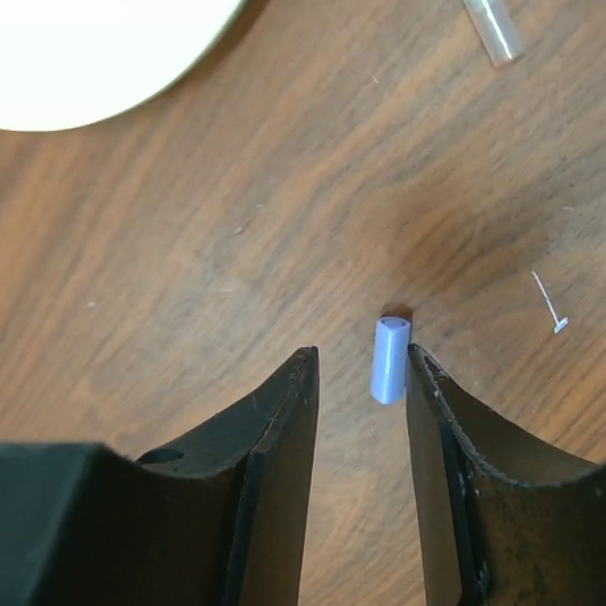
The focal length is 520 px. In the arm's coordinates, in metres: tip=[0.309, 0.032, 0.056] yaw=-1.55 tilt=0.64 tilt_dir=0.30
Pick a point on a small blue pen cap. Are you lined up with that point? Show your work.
Small blue pen cap: pixel (394, 329)
Spot straight below the gripper: (384, 315)
Offset right in the image: about 0.004 m
Offset up in the image: about -0.003 m
Image right, in the arm's axes = (cos(yaw), sin(yaw)) = (cos(-1.55), sin(-1.55)) = (0.021, -1.000)
Image up, in the arm's axes = (-sin(yaw), cos(yaw)) = (1.000, 0.021)
Move = offset right * image right + offset up * image up = 0.004 * (0.021, -1.000) + (-0.003) * (1.000, 0.021) = (-0.003, -0.004) m
New position = tip + move = (0.309, 0.032) + (-0.003, -0.004) = (0.306, 0.028) m
Distance to move = sqrt((-0.003)^2 + (-0.004)^2) = 0.005 m
Lined up (within 0.02 m)? 0.005 < 0.02, so yes
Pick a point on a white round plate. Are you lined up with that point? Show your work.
White round plate: pixel (38, 50)
Spot straight below the gripper: (384, 315)
Offset right in the image: about -0.118 m
Offset up in the image: about 0.092 m
Image right, in the arm's axes = (cos(yaw), sin(yaw)) = (cos(-1.55), sin(-1.55)) = (0.021, -1.000)
Image up, in the arm's axes = (-sin(yaw), cos(yaw)) = (1.000, 0.021)
Move = offset right * image right + offset up * image up = -0.118 * (0.021, -1.000) + 0.092 * (1.000, 0.021) = (0.090, 0.120) m
New position = tip + move = (0.309, 0.032) + (0.090, 0.120) = (0.399, 0.152) m
Distance to move = sqrt(0.090^2 + 0.120^2) = 0.150 m
Lined up (within 0.02 m)? 0.150 >= 0.02, so no
